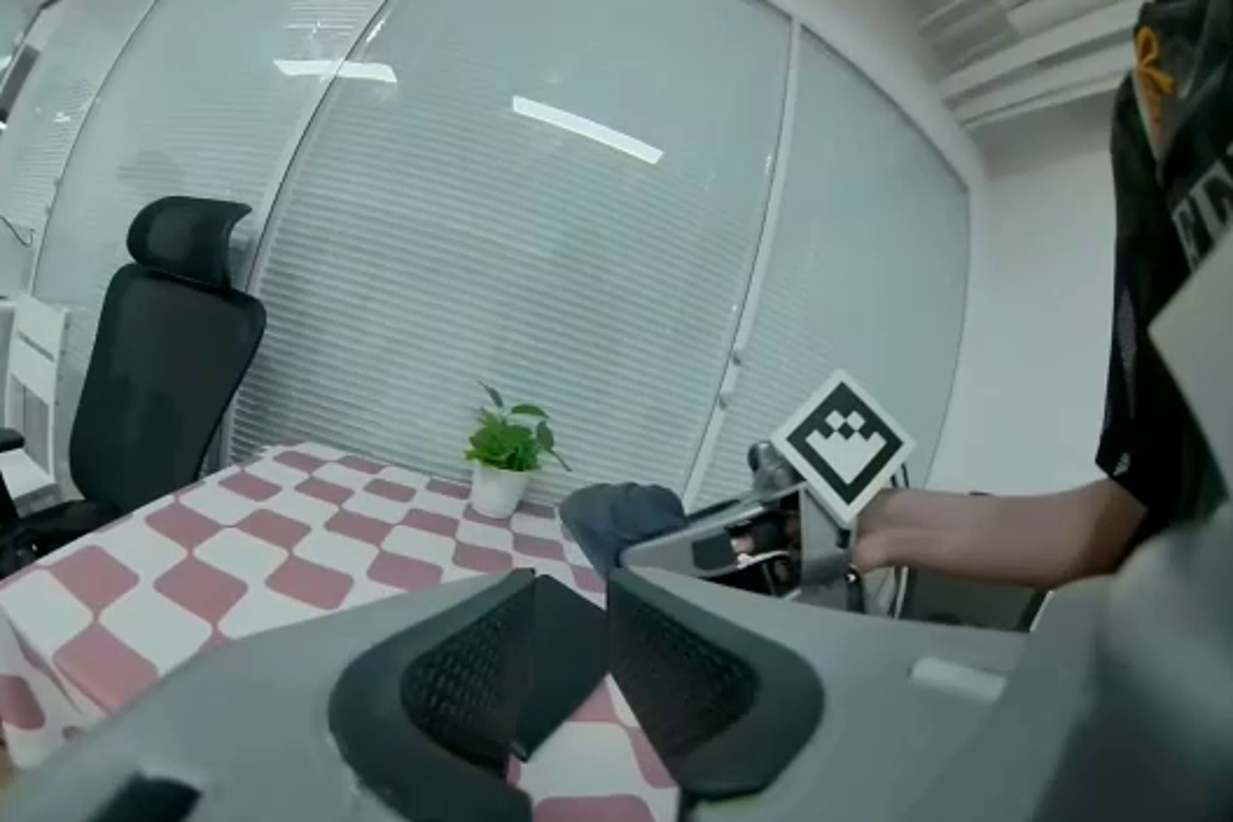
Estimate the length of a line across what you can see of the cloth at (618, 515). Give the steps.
True size ≈ 7.1 cm
Edges: (578, 542), (661, 486)
Apparent size = √((661 − 578)² + (542 − 486)²) = 100 px
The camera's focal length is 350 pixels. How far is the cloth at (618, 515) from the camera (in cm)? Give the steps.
Depth = focal length × true size ÷ apparent size = 350 × 7.1 ÷ 100 = 24.9 cm
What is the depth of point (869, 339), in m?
0.86
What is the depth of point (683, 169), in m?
0.71
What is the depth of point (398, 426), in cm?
69.0
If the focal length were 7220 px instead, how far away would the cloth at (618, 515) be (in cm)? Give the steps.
Depth = focal length × true size ÷ apparent size = 7220 × 7.1 ÷ 100 = 512.6 cm
